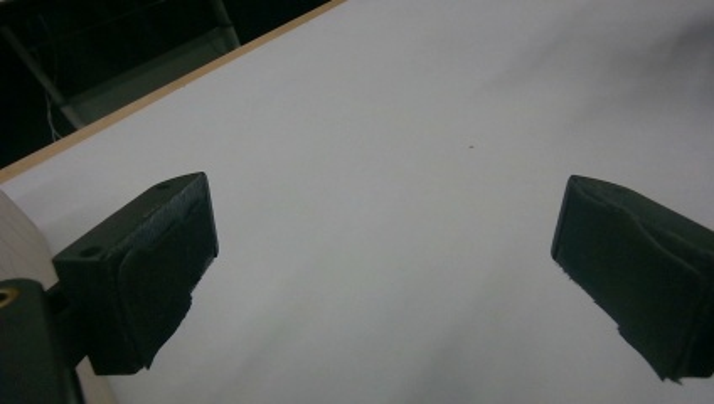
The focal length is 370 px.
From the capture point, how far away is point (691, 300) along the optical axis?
51 mm

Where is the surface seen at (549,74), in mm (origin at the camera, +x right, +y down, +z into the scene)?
(148, -98, 278)

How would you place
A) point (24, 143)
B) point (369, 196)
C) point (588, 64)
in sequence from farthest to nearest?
1. point (24, 143)
2. point (588, 64)
3. point (369, 196)

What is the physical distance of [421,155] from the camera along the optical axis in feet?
0.768

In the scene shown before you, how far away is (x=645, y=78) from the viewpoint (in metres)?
0.249

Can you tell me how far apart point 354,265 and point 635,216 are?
5.19 inches

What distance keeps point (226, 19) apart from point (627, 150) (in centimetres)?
184.4

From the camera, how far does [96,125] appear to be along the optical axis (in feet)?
1.420

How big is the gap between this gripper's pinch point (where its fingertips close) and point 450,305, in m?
0.076

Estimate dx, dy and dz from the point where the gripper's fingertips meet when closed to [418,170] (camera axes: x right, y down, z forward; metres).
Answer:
(0.033, -0.015, 0.116)

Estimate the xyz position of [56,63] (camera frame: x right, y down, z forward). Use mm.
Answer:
(-1106, -513, 1334)

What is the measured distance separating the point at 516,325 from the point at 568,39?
0.284 metres

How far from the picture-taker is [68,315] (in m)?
0.058

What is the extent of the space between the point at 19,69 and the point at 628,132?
5.748ft

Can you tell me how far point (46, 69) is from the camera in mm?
1311

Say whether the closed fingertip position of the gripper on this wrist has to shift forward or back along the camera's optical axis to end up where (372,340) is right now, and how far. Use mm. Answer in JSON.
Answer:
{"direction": "forward", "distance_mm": 42}

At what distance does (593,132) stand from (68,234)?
13.57 inches

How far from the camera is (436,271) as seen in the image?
16.8 cm

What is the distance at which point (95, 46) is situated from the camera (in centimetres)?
140.3

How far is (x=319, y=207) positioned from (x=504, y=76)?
0.188 meters

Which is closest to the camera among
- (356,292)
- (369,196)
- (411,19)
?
(356,292)

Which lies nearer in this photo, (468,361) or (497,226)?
(468,361)

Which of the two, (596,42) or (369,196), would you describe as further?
(596,42)

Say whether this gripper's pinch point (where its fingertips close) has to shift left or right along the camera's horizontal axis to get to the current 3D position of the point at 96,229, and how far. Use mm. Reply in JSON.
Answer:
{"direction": "left", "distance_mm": 53}

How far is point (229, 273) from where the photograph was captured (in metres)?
0.191

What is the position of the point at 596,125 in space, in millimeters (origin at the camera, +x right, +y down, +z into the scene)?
(148, -47, 223)
